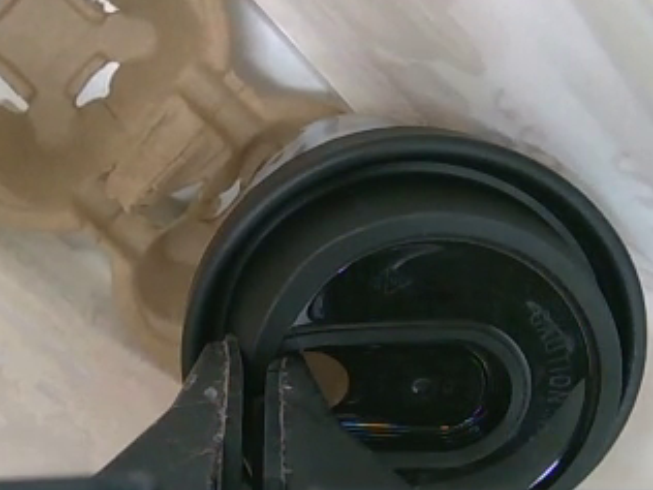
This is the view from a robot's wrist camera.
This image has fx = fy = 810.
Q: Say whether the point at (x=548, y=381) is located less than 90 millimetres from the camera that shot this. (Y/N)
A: N
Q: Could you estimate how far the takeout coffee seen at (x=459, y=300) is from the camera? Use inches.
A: That's 5 inches.
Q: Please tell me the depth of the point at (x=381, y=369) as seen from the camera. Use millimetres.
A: The camera is 144 millimetres from the point at (x=381, y=369).
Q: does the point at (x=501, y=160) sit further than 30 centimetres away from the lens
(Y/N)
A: N
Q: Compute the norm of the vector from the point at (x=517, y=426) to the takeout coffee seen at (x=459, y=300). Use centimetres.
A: roughly 3 centimetres
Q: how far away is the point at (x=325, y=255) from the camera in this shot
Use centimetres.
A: The depth is 13 centimetres.
